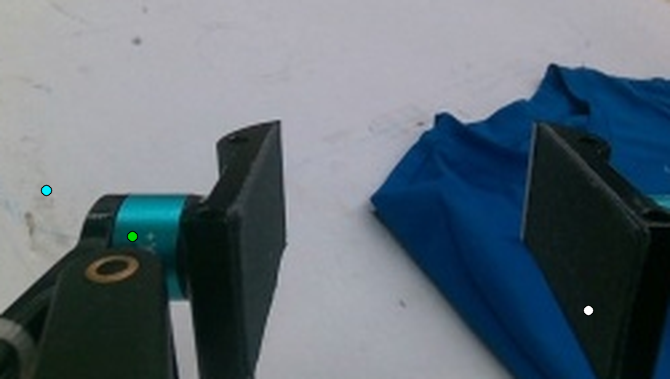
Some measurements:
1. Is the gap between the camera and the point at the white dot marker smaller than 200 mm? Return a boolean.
True
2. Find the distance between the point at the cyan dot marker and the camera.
Somewhere near 211 mm.
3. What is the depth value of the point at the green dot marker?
It's roughly 81 mm from the lens.
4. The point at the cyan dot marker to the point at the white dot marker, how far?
roughly 190 mm
